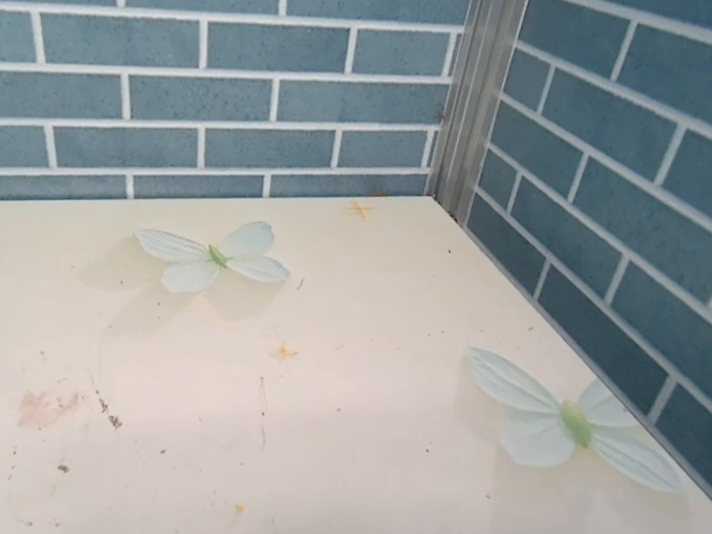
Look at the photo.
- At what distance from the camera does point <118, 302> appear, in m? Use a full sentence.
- Point <118, 302> appears at a camera distance of 0.340 meters.
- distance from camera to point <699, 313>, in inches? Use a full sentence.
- From the lens, point <699, 313> is about 14.5 inches away.
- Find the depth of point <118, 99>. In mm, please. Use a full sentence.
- The camera is separated from point <118, 99> by 424 millimeters.
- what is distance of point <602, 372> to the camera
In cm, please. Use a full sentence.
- From where the picture was taken, point <602, 372> is about 43.5 centimeters away.
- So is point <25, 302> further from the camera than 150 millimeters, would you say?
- Yes.
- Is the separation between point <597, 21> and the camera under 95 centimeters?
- Yes.
